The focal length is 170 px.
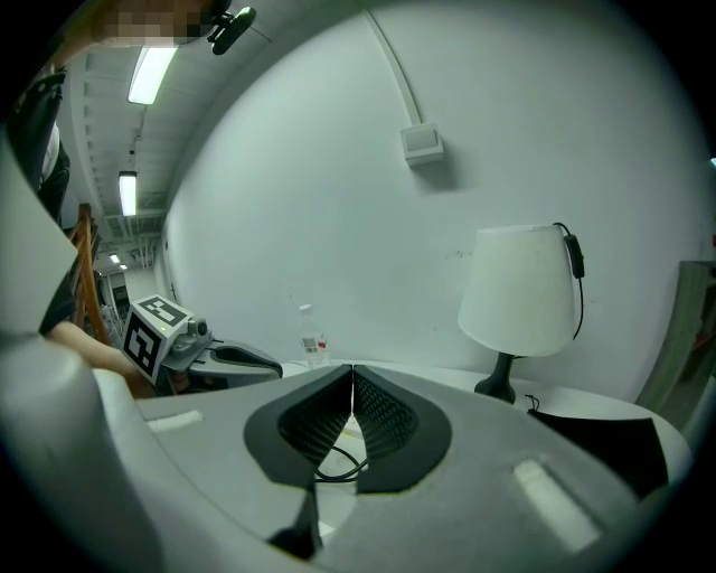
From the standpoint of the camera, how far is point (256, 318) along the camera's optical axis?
30.58 inches

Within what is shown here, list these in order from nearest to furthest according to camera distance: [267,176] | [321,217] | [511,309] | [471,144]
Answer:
[511,309], [471,144], [321,217], [267,176]

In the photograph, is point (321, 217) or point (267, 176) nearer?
point (321, 217)

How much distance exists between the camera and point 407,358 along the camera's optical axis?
0.465 m

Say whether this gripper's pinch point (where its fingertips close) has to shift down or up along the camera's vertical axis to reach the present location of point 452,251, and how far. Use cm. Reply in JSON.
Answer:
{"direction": "up", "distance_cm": 12.7}

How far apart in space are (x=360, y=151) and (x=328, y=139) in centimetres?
12.8

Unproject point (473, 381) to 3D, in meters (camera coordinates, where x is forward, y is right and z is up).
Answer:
(0.345, 0.300, -0.250)

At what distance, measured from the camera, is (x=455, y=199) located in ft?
1.084

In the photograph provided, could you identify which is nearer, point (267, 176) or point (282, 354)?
point (267, 176)

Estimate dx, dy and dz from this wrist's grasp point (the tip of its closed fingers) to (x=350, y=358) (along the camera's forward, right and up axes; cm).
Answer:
(45.0, -1.1, -20.9)

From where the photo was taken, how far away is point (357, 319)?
513mm

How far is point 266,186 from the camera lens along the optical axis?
1.856ft

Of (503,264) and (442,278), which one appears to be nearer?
(503,264)

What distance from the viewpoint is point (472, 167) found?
29.4 centimetres

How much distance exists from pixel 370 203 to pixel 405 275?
0.690ft

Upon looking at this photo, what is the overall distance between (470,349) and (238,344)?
0.510 m

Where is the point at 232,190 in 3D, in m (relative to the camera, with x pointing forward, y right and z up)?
(0.682, -0.626, 0.467)

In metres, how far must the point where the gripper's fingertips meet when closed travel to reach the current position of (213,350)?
0.191

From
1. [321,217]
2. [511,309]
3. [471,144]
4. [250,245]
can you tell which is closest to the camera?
[511,309]

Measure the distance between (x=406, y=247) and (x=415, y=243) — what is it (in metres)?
0.025

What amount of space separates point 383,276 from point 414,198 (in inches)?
8.40

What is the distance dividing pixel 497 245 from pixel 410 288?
245 millimetres

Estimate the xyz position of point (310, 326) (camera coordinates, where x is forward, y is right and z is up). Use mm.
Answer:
(415, -116, -110)

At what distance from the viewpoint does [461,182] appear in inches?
12.40

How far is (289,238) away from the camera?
1.856 ft

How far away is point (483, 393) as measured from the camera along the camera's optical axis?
287mm

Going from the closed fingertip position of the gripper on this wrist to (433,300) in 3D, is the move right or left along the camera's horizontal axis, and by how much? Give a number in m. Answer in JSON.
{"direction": "right", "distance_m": 0.203}
